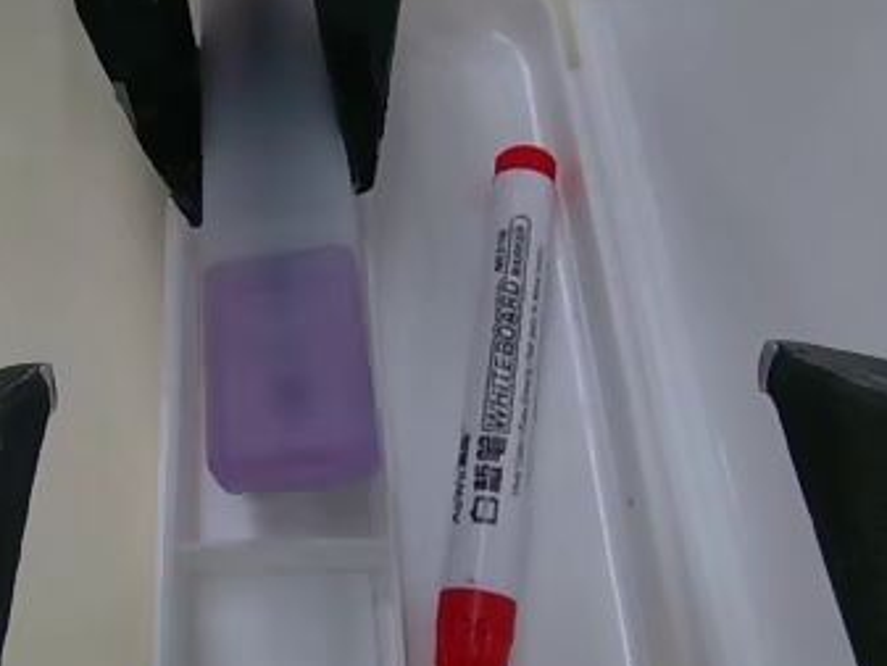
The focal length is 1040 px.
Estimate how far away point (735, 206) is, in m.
0.189
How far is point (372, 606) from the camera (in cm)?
18.2
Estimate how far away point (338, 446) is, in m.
0.149
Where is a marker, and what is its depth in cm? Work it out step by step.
Position in the image: (493, 506)
Edges: (456, 469), (523, 477)
Size in pixels = sqrt((523 - 456)^2 + (477 - 469)^2) = 67 px
Physical size ≈ 1.2 cm
Distance from the camera = focal length * physical size / size in pixels = 1040 * 1.2 / 67 = 18.6 cm
